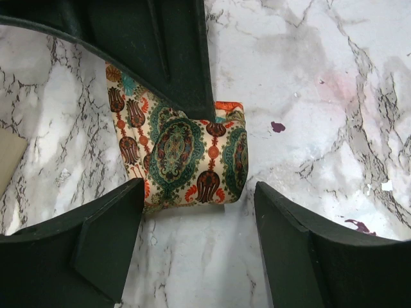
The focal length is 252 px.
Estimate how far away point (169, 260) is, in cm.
14.1
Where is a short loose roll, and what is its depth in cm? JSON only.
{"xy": [192, 160], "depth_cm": 13.2}
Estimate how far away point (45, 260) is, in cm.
6.3
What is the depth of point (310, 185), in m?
0.155
